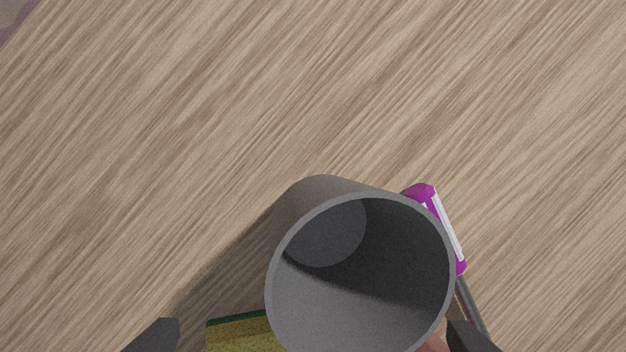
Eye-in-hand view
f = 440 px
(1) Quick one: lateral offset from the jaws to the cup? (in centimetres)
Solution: 2.5 centimetres right, approximately.
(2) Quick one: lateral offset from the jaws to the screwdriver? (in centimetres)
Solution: 9.2 centimetres right, approximately.
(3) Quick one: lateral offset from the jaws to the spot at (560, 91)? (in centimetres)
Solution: 15.1 centimetres right, approximately.
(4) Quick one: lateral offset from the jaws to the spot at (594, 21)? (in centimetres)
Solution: 16.8 centimetres right, approximately.
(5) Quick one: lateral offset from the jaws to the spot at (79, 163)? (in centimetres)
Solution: 11.9 centimetres left, approximately.
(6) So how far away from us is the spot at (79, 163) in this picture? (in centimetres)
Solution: That's 22.7 centimetres.
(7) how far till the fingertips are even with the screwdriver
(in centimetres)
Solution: Around 11.0 centimetres forward.
